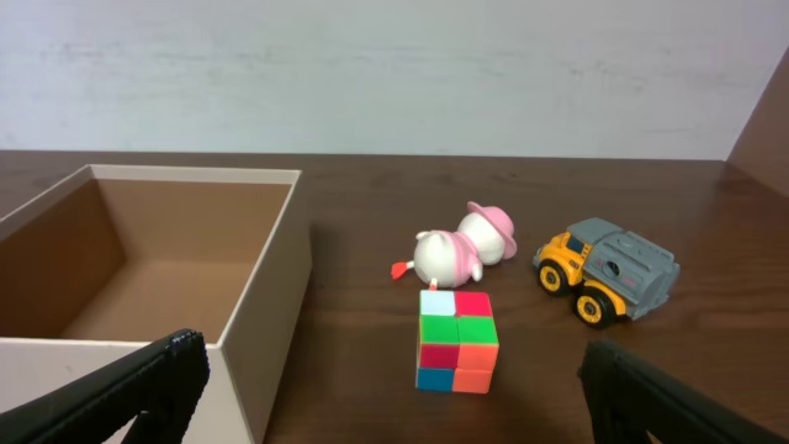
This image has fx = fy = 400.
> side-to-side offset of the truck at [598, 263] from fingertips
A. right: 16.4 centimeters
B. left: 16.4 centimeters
A
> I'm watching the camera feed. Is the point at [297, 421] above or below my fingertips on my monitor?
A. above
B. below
B
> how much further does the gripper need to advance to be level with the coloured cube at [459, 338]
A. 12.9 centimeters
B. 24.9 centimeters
A
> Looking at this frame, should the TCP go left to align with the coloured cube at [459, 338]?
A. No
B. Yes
A
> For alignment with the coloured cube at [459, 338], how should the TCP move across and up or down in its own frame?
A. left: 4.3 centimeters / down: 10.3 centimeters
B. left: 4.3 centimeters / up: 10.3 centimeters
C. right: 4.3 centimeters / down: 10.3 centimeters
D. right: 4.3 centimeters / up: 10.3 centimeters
C
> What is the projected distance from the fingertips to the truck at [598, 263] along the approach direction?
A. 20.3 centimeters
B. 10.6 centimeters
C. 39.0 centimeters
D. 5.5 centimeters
A
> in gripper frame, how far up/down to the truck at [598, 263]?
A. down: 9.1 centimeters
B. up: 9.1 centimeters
A
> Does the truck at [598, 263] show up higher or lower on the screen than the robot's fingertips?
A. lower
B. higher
B
